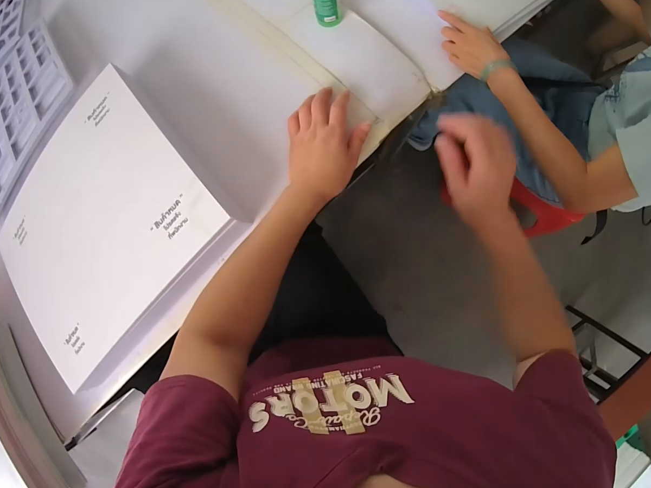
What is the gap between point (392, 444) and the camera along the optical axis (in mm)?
202

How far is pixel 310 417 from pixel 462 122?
0.968ft

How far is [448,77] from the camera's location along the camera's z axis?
1.436 feet

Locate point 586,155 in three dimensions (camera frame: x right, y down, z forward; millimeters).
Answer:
(477, -154, 455)

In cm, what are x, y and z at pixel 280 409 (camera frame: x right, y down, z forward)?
(-3.5, 13.3, 24.3)

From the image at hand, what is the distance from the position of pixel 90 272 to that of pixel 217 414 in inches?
12.52

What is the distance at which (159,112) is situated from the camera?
1.484 feet

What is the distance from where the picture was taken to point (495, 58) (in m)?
0.355

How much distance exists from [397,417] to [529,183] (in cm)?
62.6

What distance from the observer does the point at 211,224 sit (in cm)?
37.2

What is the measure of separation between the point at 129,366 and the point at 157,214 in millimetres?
293

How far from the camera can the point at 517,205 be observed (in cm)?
94.3

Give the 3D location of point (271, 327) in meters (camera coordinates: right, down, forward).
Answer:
(-0.087, 0.137, 0.529)

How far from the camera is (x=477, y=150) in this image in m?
0.287

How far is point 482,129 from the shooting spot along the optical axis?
283 mm

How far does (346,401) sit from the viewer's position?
0.867 ft
